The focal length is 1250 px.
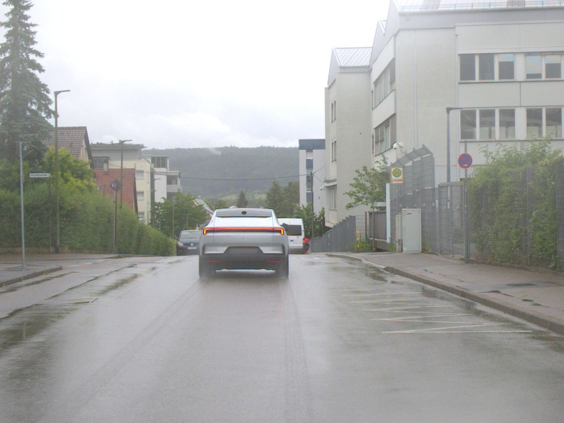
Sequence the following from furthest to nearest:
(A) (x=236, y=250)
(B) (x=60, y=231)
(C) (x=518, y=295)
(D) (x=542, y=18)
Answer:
(D) (x=542, y=18)
(B) (x=60, y=231)
(A) (x=236, y=250)
(C) (x=518, y=295)

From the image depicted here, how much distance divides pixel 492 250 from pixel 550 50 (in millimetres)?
42468

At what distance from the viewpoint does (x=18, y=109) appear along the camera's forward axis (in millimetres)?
49676

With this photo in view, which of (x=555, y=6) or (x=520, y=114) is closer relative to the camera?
(x=555, y=6)

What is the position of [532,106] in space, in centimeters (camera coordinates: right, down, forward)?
(1438, -597, 7173)

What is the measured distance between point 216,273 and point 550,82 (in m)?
48.7

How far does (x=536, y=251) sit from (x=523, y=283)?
149 inches

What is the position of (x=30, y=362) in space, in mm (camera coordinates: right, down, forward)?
(-2464, 1468, 12317)

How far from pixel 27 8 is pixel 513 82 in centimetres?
3163

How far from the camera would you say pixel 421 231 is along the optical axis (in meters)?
42.0

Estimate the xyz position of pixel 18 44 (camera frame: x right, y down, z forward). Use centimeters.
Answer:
(-1058, -666, 5045)

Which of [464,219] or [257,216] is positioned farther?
[464,219]

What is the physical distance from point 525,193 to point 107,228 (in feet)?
105

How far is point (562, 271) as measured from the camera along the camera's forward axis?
2413 cm

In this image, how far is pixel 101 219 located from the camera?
54.1m

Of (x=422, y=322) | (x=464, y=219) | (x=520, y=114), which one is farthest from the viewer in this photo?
(x=520, y=114)

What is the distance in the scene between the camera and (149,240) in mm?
80035

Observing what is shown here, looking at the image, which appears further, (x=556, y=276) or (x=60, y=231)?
(x=60, y=231)

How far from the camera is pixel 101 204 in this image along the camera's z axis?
54500mm

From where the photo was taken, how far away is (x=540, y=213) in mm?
26007

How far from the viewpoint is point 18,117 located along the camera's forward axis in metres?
49.6

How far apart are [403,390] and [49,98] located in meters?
42.5

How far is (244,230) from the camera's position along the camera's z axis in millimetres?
26342
